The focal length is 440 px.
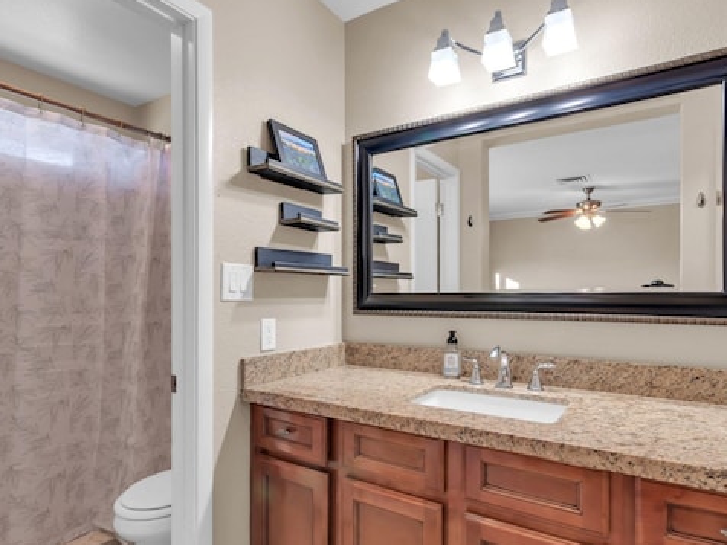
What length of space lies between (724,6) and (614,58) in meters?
0.30

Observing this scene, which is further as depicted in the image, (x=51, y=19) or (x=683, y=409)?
(x=51, y=19)

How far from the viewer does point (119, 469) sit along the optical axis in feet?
7.47

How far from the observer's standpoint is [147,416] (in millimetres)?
2354

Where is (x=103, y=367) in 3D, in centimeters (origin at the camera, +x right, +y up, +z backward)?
(-130, -48, -226)

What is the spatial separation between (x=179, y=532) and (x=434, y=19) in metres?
2.15

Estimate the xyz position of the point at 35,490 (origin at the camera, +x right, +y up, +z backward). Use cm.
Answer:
(-146, -98, -201)

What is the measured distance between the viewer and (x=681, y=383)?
1263 mm

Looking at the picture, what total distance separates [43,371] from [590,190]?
2.44 m

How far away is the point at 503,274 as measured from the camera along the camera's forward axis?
1660 mm

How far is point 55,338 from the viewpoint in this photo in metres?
2.12

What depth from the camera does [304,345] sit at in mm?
1812

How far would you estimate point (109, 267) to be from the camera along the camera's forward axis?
2313 mm

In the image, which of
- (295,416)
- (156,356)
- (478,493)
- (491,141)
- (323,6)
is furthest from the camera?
(156,356)

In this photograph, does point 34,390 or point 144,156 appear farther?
point 144,156

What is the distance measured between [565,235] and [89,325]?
222cm

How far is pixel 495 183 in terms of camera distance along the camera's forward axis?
170 cm

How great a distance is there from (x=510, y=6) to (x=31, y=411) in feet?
8.65

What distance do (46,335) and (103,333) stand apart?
23 cm

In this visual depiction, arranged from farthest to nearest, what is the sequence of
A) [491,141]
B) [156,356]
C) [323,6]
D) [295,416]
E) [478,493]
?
[156,356] → [323,6] → [491,141] → [295,416] → [478,493]

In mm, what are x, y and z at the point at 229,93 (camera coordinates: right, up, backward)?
(-459, 620, -1587)

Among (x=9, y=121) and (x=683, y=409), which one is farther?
(x=9, y=121)

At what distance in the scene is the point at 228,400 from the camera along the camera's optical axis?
59.6 inches
